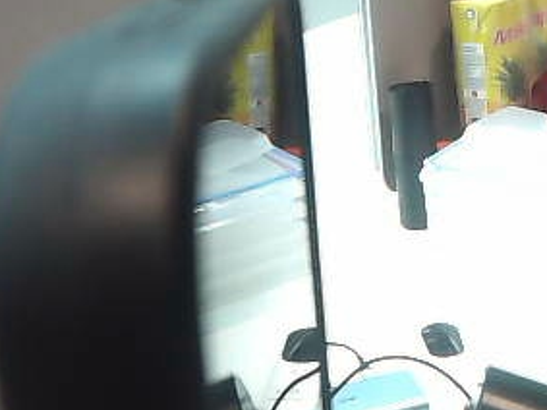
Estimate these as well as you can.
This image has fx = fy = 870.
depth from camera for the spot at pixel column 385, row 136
about 1005 millimetres
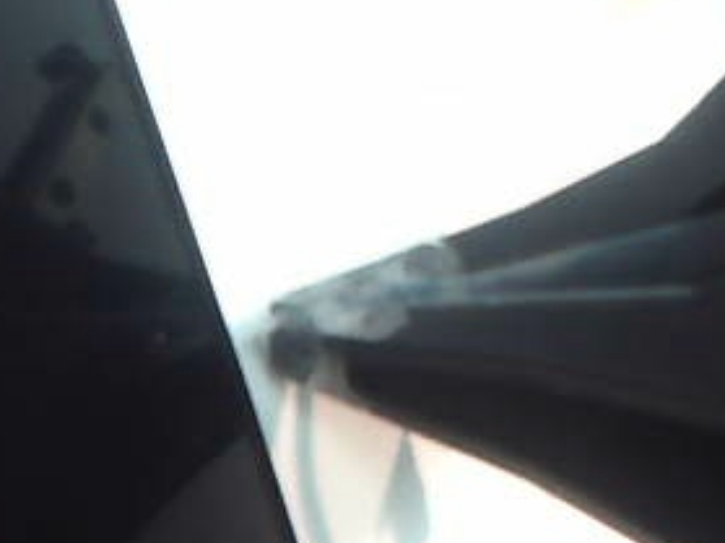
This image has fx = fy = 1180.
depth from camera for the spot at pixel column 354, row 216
about 188 millimetres
